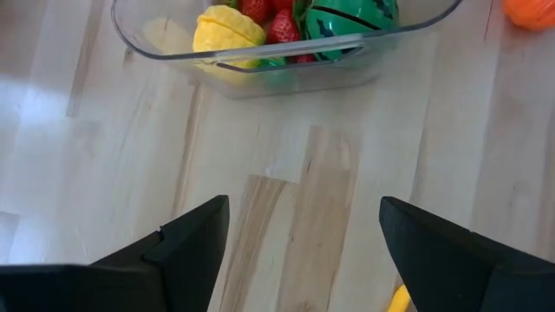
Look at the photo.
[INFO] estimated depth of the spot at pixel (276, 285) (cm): 23
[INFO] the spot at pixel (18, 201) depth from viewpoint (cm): 25
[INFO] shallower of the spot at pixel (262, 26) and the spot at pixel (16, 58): spot at pixel (262, 26)
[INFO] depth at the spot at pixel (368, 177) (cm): 22
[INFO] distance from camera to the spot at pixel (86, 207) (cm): 25
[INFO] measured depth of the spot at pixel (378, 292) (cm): 22
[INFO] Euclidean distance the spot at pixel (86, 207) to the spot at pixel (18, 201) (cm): 7
